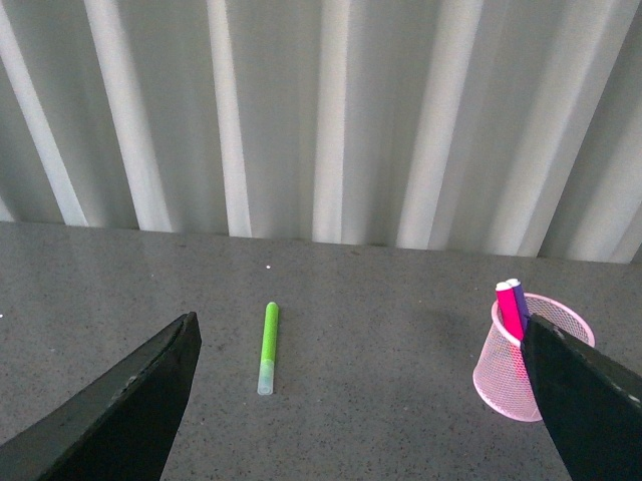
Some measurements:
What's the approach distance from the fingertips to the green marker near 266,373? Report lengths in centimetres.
22.4 cm
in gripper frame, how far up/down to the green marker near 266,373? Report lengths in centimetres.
down by 26.1 cm
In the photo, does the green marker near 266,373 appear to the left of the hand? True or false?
true
